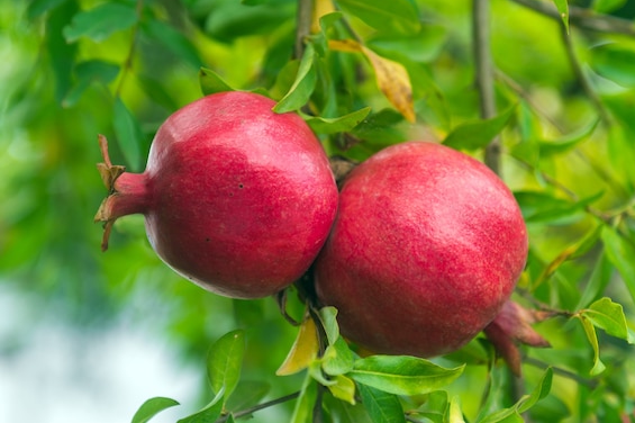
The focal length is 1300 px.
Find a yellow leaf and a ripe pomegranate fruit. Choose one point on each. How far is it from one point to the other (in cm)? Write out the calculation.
Yellow leaf: pixel (384, 77), depth ≈ 58.3 cm
Ripe pomegranate fruit: pixel (230, 195), depth ≈ 49.7 cm
Offset in the image plane ≈ 8.0 cm
Depth offset = 58.3 − 49.7 = 8.6 cm
Distance = √(offset in the image plane² + depth offset²) = √(8.0² + 8.6²) = 11.7 cm
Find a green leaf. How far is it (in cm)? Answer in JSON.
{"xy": [402, 374], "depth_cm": 49.1}
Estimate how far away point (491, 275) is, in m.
0.519
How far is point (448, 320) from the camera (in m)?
0.514
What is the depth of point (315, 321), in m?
0.533
